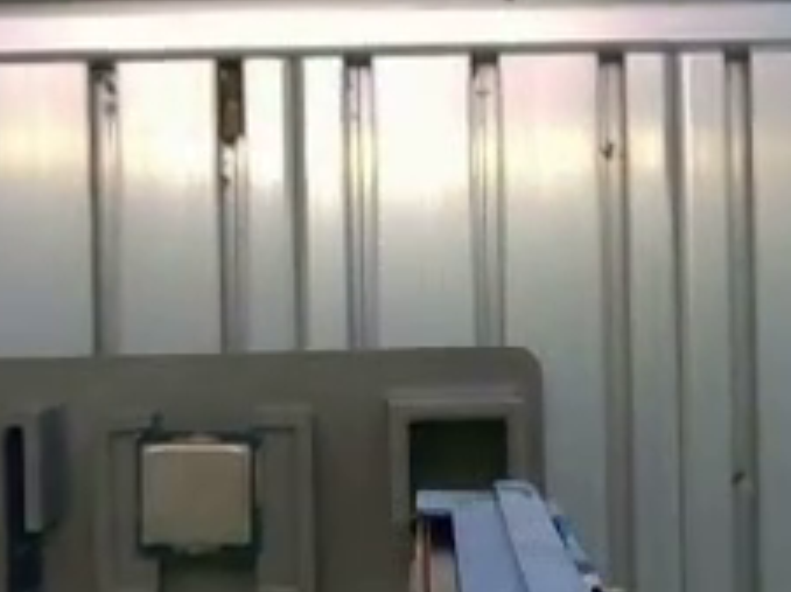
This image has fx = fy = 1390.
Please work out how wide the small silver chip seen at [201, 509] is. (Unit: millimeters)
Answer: 32 millimeters
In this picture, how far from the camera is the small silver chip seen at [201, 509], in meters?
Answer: 0.414 meters
